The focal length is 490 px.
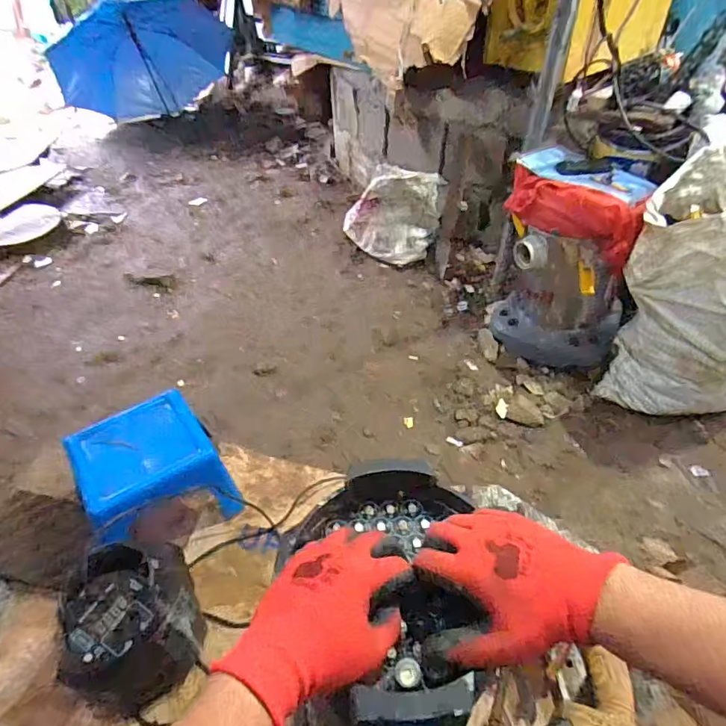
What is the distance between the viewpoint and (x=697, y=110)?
1.193 meters

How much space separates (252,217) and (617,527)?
1611 millimetres

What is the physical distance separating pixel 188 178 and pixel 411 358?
1.386m

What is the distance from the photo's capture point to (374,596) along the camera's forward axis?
37.4 centimetres

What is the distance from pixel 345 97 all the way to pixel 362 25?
1.008 ft

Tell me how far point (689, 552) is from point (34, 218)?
234.9 centimetres

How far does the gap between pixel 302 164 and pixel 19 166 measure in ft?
4.149

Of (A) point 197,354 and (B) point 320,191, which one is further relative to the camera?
(B) point 320,191

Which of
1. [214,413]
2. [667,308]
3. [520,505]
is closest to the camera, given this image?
[520,505]

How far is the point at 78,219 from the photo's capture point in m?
1.887

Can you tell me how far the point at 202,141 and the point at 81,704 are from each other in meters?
2.386

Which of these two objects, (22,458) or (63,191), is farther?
(63,191)

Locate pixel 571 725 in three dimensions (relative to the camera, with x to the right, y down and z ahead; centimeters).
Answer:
(20.0, 34.9, 46.8)

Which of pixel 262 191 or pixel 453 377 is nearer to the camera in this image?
pixel 453 377

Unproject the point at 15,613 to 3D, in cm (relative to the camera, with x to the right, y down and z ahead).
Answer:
(-66.0, 47.5, 92.2)

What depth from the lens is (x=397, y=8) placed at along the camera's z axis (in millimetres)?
1470

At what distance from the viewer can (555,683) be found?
32.10 inches

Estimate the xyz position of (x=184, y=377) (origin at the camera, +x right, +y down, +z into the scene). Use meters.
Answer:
(-0.498, 0.041, 1.358)

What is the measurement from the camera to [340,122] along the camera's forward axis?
2065 millimetres

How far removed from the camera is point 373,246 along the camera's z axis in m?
1.751

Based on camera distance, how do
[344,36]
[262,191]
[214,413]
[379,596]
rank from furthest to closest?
[262,191] > [344,36] > [214,413] > [379,596]

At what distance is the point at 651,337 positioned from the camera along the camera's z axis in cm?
116.9

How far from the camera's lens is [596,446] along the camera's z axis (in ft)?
4.041
